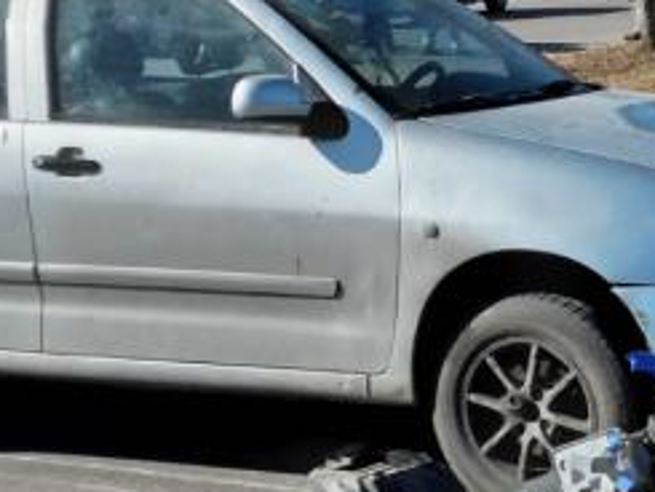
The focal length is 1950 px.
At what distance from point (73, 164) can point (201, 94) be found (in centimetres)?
45

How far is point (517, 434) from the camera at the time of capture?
551 centimetres

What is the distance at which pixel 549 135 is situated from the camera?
18.5 feet

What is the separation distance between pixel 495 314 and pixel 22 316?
1643mm

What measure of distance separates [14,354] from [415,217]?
1.51 meters

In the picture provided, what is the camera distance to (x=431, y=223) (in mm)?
5527

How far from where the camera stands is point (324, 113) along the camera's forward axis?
18.7 ft

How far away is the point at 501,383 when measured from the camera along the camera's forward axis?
5500mm

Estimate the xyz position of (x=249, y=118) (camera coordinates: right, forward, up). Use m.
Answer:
(-0.22, 5.75, 0.37)

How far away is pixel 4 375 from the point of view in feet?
20.9

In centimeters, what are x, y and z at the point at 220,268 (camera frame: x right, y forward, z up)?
(-32, 585, -7)

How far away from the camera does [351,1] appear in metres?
6.35

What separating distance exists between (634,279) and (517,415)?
0.55m

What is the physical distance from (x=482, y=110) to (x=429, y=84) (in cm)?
24

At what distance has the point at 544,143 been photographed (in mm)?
5530

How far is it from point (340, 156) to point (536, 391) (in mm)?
896

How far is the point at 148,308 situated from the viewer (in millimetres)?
6031

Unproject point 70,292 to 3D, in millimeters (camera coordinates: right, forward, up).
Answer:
(-797, 6144, -147)

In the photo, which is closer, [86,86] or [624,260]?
[624,260]

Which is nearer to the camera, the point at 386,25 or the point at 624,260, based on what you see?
the point at 624,260
